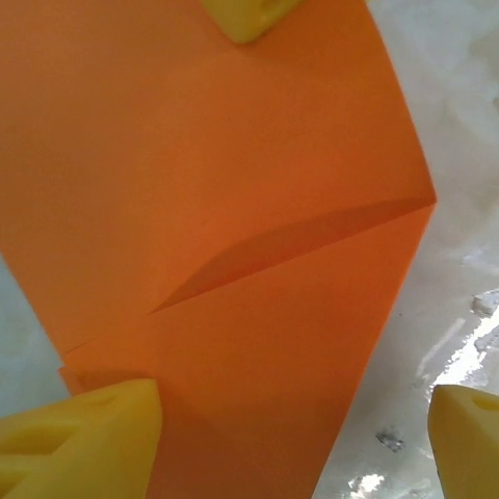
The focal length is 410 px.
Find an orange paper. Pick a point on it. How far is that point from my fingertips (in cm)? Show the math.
Where the fingertips would meet: pixel (296, 402), depth ≈ 9.4 cm
Orange paper: pixel (206, 207), depth ≈ 10.9 cm
Forward = object depth − fingertip depth = 10.9 − 9.4 = 1.5 cm
Right of the fingertips ≈ -2.4 cm
Down from the fingertips ≈ -4.6 cm
Straight-line distance = √(forward² + right² + down²) = √(1.5² + (-2.4)² + (-4.6)²) = 5.4 cm
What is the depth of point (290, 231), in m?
0.11
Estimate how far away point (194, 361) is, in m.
0.10
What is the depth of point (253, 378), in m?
0.10
